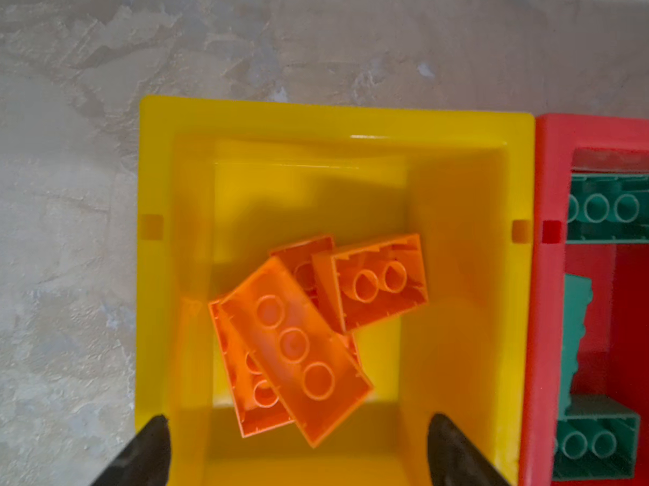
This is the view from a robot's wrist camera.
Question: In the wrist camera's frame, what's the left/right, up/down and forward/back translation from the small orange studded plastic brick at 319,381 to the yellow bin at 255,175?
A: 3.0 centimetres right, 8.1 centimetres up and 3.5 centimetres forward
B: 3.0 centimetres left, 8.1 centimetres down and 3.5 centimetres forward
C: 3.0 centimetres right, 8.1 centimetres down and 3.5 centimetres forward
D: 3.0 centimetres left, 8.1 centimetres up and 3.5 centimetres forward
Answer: D

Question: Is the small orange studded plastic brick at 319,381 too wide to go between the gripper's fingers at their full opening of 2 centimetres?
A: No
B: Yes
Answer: B

